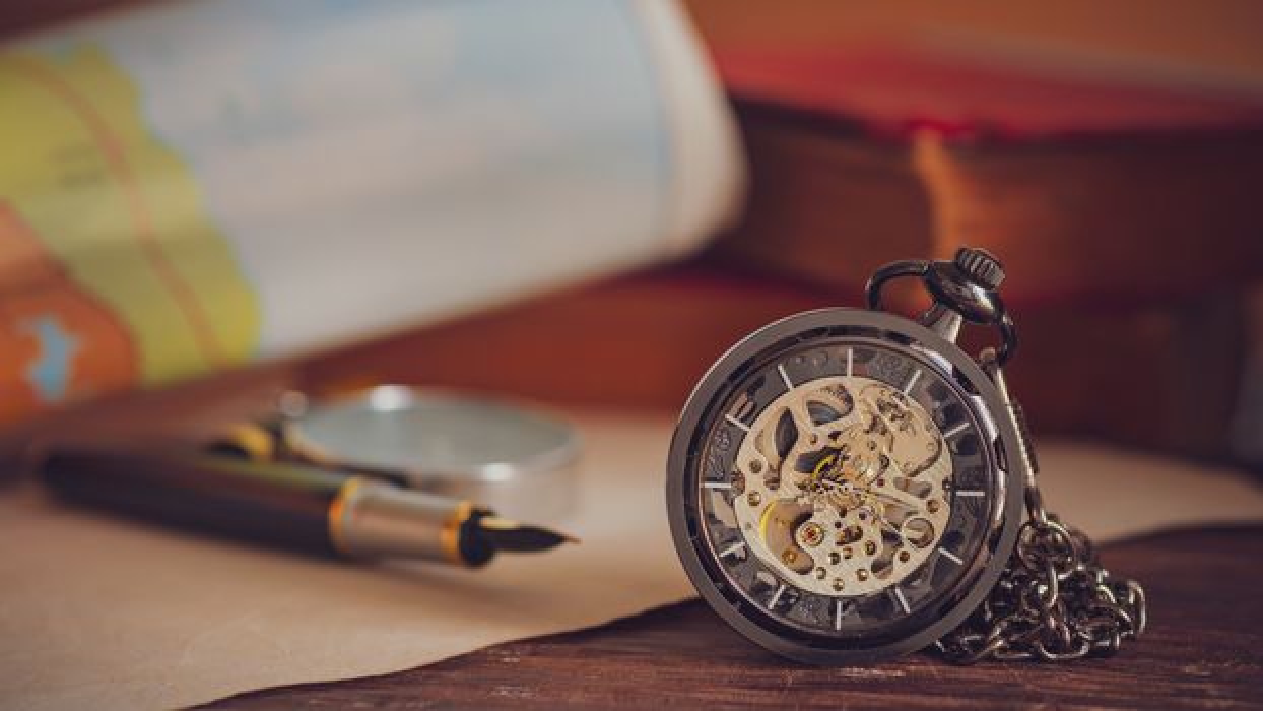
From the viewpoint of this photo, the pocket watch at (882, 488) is 38.4cm away.
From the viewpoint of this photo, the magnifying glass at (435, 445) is 47.8cm away.
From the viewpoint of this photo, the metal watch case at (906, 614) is 38.3cm away.
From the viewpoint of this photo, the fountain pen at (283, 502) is 43.4cm away.
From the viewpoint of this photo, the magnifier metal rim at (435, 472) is 44.4cm away.
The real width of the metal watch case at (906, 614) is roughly 5.3cm.
